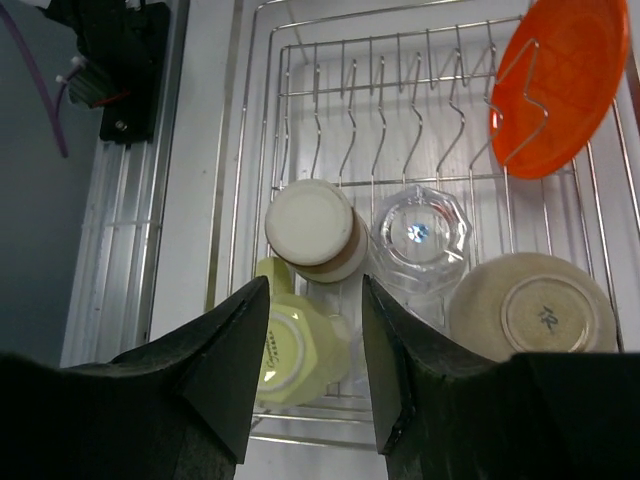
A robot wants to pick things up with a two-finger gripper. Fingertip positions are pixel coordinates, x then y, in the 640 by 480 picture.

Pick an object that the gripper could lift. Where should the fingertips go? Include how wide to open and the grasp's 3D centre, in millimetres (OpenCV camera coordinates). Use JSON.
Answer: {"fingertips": [[359, 242], [481, 247]], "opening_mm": 89, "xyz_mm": [68, 5, 292]}

